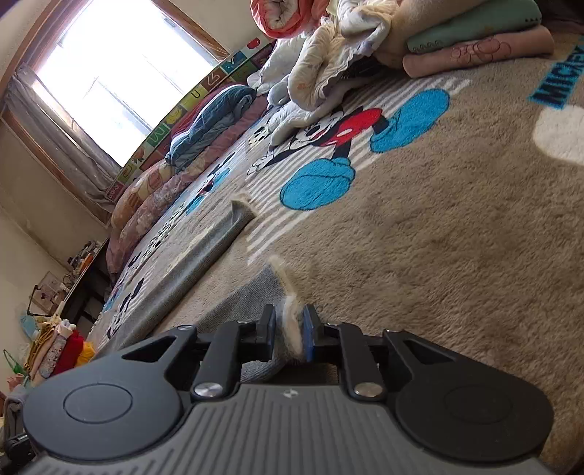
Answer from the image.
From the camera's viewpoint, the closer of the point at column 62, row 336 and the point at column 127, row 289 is the point at column 62, row 336.
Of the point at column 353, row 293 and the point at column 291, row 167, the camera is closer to the point at column 353, row 293.
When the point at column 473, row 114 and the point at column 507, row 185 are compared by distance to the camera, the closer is the point at column 507, row 185.
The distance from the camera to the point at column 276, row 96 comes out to 920 mm.
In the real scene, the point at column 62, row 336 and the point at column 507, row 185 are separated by 849 mm, point to point.
